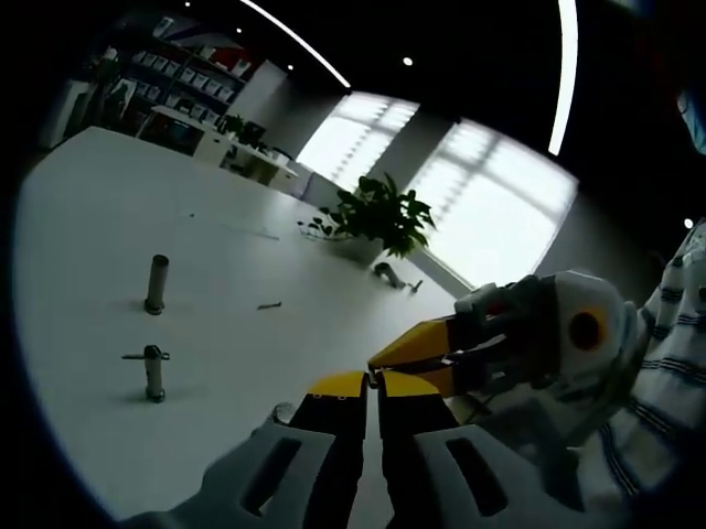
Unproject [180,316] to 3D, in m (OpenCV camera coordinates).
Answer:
(-0.214, 0.054, 0.198)

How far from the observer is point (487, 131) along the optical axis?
7.558 feet

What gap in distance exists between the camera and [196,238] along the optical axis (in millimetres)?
337

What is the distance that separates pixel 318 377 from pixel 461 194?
2.631 m

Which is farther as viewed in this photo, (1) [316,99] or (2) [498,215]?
(1) [316,99]

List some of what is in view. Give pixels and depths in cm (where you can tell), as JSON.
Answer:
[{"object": "loose cotter pin", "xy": [270, 305], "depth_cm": 34.1}, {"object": "potted plant", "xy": [381, 216], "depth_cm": 90.7}, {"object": "metal pin", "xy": [154, 371]}]

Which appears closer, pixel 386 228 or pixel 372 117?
pixel 386 228

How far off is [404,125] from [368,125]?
0.732 m

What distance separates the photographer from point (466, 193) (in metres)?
2.410

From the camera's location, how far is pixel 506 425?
23.1cm

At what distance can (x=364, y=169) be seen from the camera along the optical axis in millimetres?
3196

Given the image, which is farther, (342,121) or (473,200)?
(342,121)

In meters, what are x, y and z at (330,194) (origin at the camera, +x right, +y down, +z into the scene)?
(-0.304, -0.597, 1.782)

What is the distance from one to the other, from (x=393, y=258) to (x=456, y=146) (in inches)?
77.95

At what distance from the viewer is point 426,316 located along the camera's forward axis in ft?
2.779

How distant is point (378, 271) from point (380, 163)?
2459 millimetres

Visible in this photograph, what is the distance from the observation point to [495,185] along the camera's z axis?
2.244 metres

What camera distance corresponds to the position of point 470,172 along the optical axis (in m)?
2.396
